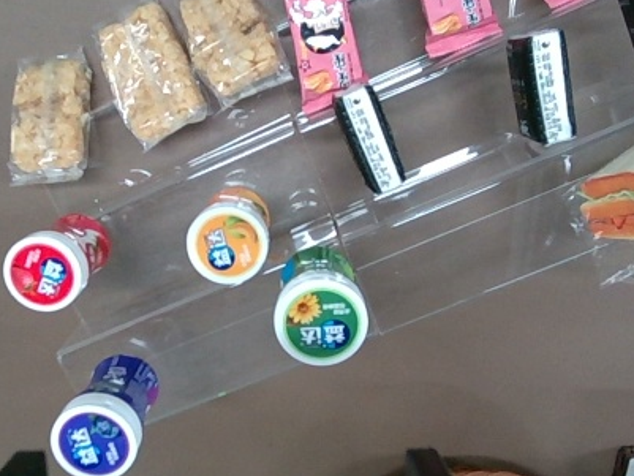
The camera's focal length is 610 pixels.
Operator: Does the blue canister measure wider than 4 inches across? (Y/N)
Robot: N
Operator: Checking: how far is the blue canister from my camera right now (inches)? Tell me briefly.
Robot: The distance from the camera to the blue canister is 15 inches.
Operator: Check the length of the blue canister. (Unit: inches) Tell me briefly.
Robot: The longest measurement of the blue canister is around 4 inches.
